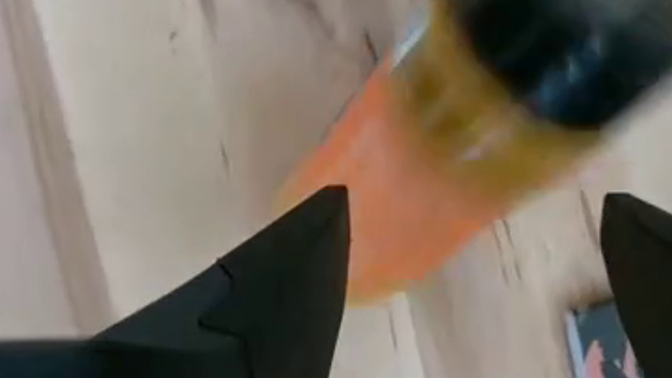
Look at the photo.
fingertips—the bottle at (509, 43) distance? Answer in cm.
About 3.1 centimetres.
